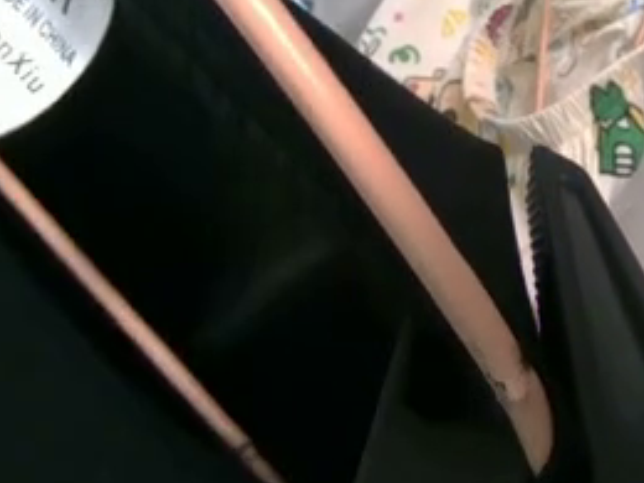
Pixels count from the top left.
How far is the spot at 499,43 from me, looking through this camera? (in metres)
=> 0.460 metres
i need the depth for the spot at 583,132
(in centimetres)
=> 36.4 centimetres
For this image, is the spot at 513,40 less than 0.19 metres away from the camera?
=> No
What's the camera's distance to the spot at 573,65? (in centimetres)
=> 43.1 centimetres
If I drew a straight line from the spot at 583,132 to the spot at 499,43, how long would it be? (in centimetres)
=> 11.8 centimetres
